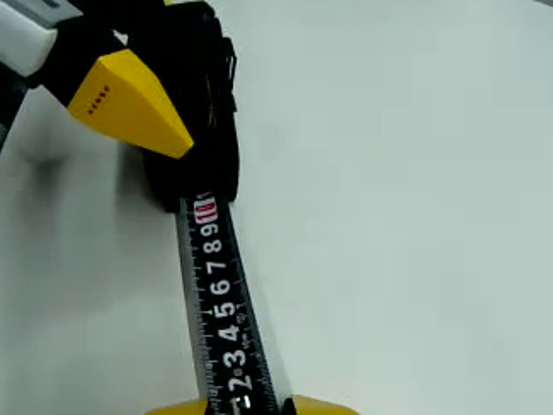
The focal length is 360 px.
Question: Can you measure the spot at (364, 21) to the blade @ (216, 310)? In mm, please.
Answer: around 325 millimetres

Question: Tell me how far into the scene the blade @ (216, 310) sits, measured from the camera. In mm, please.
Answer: around 134 millimetres

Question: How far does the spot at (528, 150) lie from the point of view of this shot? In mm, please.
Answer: around 215 millimetres

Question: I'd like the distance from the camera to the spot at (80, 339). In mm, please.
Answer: around 134 millimetres

